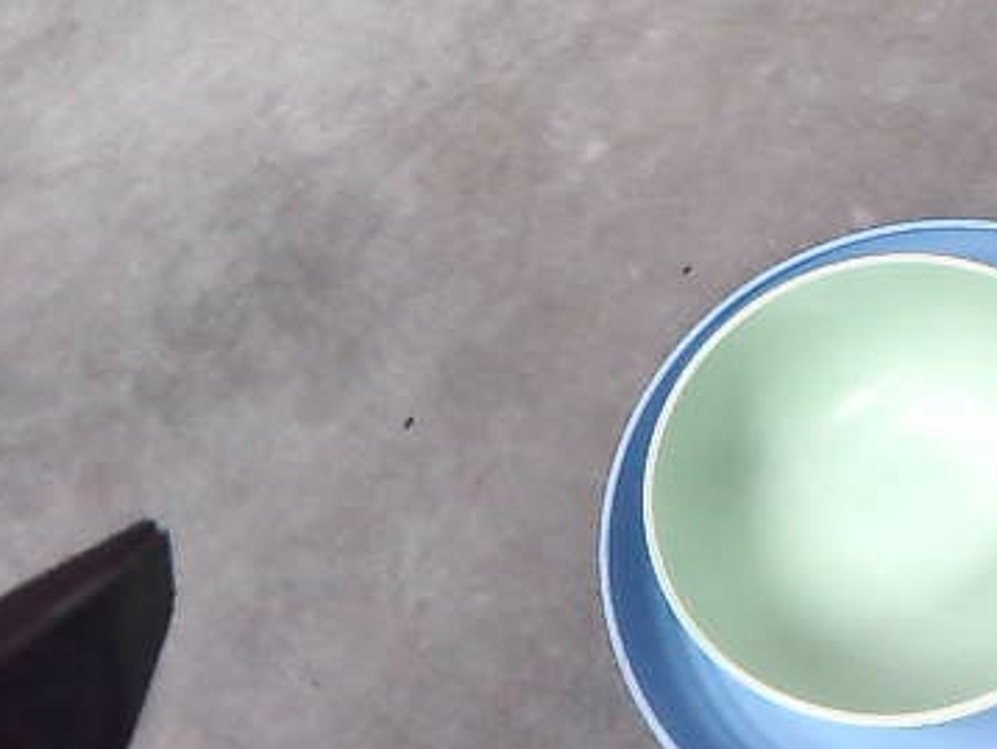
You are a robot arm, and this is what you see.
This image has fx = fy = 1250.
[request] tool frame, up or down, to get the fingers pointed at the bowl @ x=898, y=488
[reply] down
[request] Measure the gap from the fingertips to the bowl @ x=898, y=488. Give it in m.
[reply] 0.285
